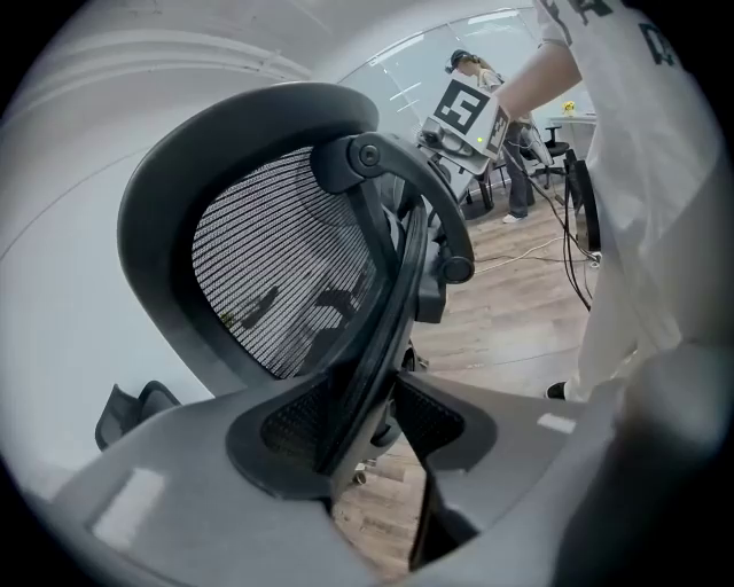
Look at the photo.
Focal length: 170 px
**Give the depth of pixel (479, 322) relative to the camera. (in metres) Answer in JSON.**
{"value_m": 0.955}

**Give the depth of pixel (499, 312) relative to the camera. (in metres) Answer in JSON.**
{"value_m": 0.910}

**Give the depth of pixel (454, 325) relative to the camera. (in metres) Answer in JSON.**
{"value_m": 1.065}

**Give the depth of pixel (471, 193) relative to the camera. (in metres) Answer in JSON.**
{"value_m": 2.141}

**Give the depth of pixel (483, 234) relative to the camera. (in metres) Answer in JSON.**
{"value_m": 1.469}

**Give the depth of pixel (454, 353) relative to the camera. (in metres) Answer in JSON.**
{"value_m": 0.935}

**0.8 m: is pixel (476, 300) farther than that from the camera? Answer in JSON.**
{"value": true}

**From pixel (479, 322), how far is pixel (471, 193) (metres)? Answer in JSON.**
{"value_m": 2.224}

